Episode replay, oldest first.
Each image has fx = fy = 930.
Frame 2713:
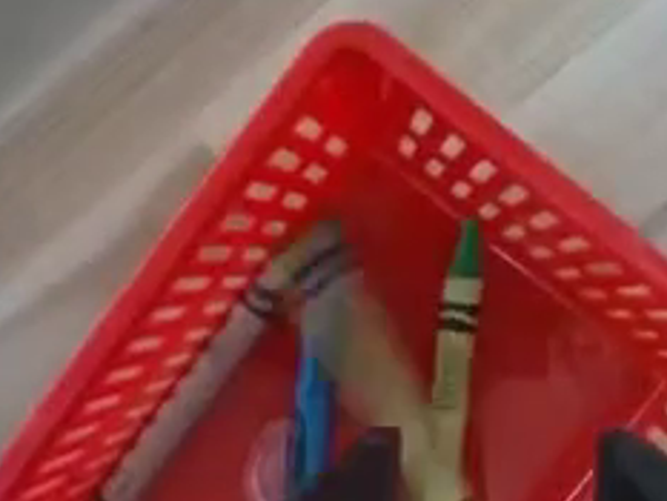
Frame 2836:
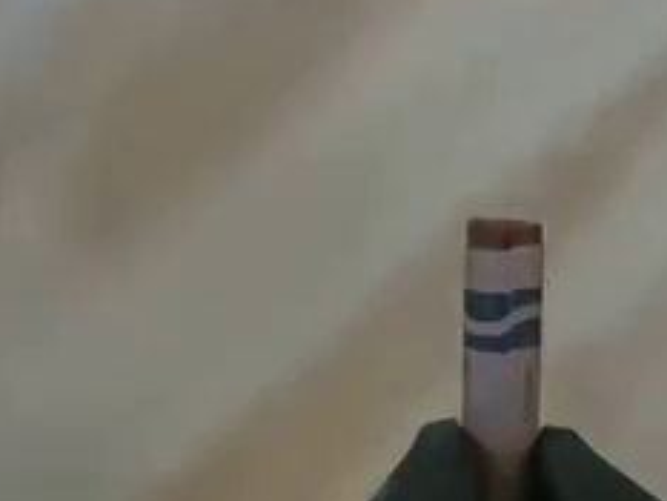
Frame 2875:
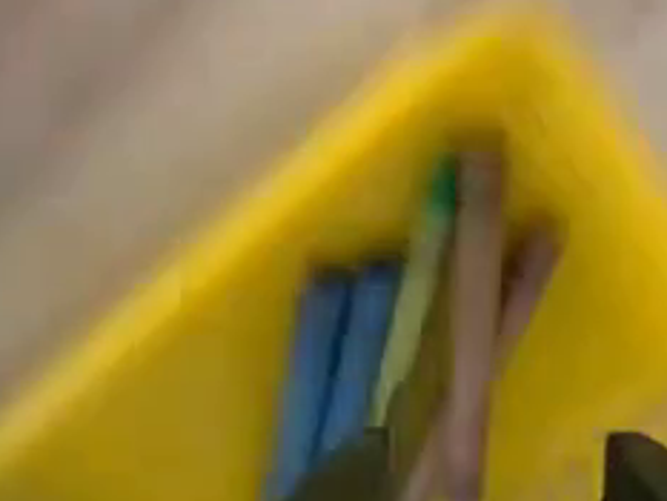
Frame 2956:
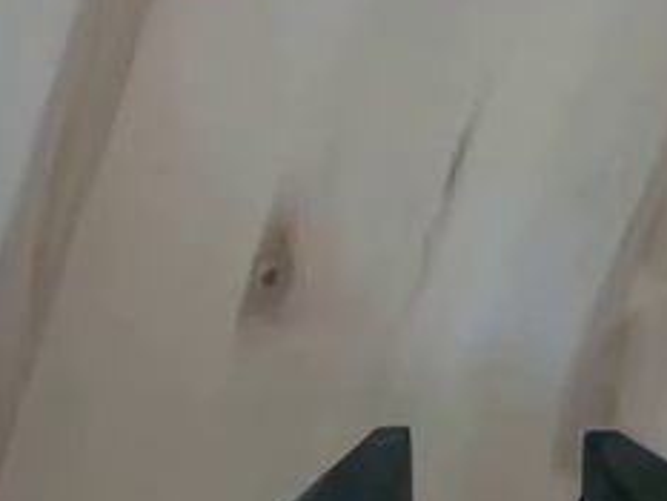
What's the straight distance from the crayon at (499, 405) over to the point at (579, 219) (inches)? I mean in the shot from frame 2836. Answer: 5.0 inches
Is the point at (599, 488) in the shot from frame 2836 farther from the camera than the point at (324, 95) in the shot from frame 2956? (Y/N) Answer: N
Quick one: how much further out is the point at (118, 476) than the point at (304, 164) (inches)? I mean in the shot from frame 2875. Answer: 3.1 inches
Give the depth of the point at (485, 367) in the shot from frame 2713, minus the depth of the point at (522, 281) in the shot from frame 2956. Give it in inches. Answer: 1.2 inches
